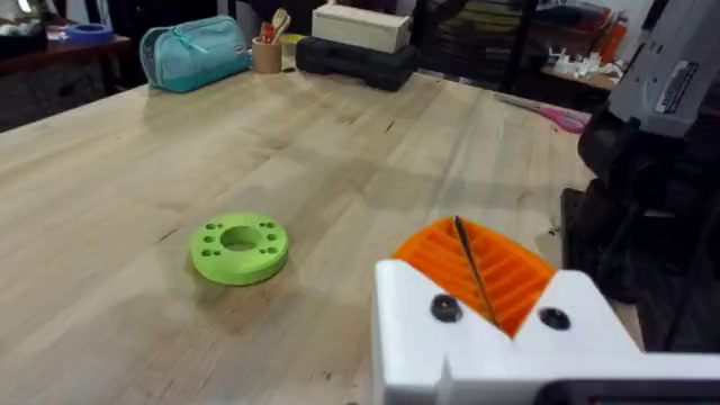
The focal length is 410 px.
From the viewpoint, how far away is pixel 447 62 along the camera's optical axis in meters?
1.825

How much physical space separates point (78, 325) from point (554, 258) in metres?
0.455

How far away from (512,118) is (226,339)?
0.676 meters

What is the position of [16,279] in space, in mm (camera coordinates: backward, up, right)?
(-346, -62, -287)

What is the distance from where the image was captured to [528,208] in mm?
530

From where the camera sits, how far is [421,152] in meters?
0.628

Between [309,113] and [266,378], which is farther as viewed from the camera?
[309,113]

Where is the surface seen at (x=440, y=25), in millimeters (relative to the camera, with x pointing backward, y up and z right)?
(-1751, 775, 358)

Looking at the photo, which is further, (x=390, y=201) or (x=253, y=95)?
(x=253, y=95)

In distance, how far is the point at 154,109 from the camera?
0.646 meters

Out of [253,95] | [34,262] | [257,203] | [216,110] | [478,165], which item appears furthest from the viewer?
[253,95]

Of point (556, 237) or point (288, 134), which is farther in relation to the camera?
point (288, 134)

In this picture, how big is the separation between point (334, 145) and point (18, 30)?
3.754 ft

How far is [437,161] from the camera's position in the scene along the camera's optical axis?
0.609 m

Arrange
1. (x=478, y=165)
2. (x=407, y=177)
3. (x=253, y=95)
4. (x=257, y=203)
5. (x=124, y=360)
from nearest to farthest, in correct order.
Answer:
(x=124, y=360) → (x=257, y=203) → (x=407, y=177) → (x=478, y=165) → (x=253, y=95)

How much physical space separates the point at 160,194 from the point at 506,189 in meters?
0.442

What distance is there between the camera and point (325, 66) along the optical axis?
86.9 centimetres

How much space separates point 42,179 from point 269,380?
0.373m

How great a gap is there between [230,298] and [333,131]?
37.1 cm

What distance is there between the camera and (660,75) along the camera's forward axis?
1.171ft

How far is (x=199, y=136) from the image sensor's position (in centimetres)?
58.9

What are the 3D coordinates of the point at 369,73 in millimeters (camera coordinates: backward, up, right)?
(-840, 272, 26)

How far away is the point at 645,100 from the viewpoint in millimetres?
369
